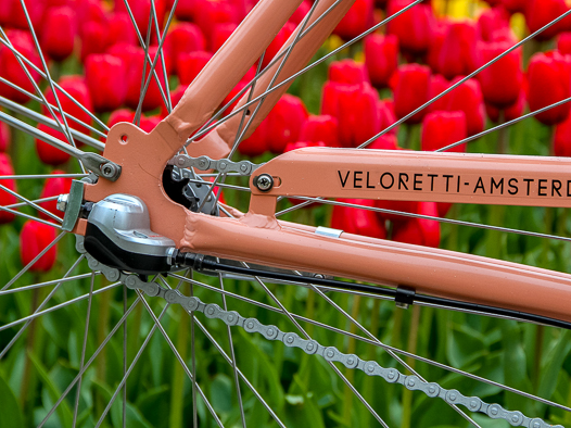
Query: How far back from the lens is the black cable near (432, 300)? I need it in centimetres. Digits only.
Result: 66.0
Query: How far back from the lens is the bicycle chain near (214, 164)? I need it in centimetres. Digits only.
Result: 67.2
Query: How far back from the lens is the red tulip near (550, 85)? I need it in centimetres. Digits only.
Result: 102.7
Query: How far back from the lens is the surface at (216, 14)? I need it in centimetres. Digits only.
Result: 133.6
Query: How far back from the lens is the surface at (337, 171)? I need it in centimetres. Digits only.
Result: 65.5
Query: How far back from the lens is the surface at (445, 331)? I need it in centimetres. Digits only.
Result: 98.9
